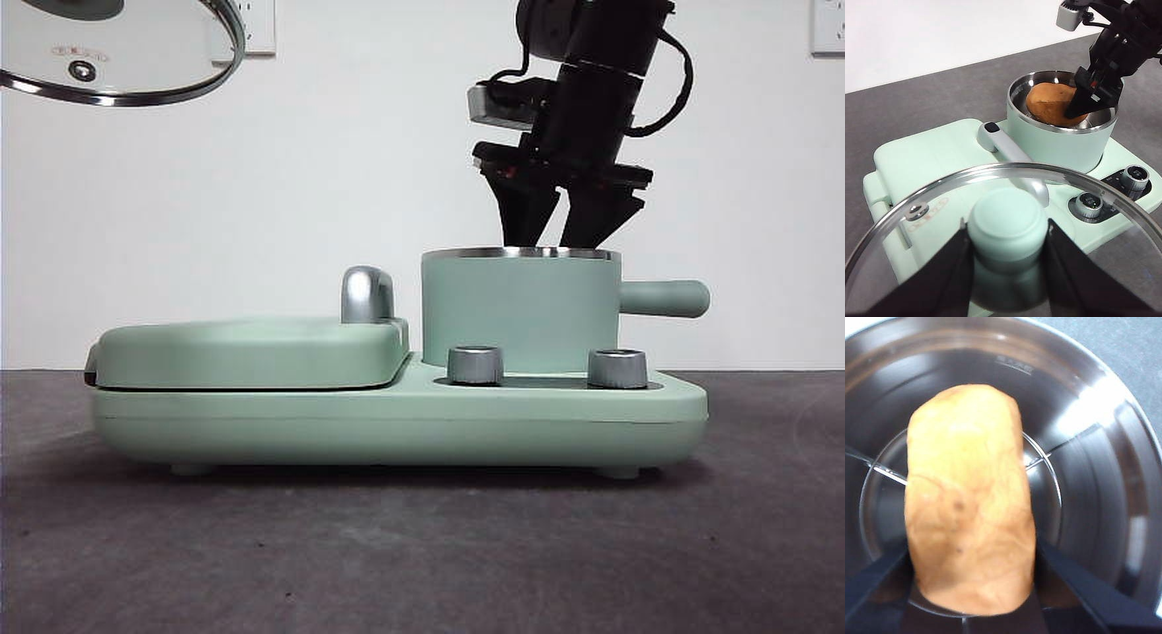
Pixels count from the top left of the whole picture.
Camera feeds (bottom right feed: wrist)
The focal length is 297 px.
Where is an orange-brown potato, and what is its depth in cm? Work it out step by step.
Pixel: (967, 495)
Edges: (951, 387), (981, 615)
Span in pixels = sqrt((981 - 951)^2 + (615 - 387)^2) = 230 px
True span ≈ 8.0 cm
Distance = focal length * true span / span in pixels = 297 * 8.0 / 230 = 10.3 cm
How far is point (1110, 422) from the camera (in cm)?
12.5
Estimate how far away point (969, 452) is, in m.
0.098
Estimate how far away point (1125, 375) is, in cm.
26.3
